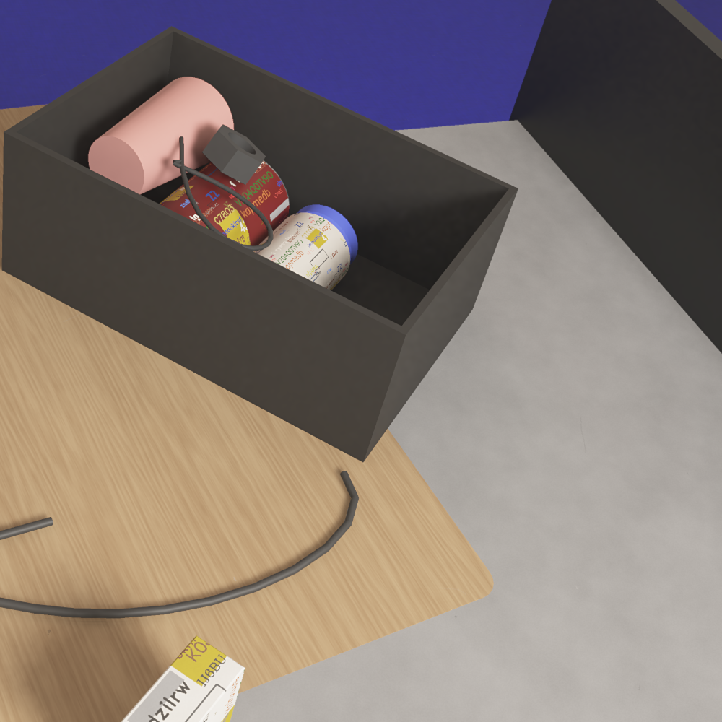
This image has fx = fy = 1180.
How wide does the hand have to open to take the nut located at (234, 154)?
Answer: 3.8 centimetres.
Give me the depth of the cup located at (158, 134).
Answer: 84.1 centimetres.
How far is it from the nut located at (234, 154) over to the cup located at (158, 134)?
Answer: 5.6 centimetres.
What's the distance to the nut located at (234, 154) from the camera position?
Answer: 83.7 centimetres.
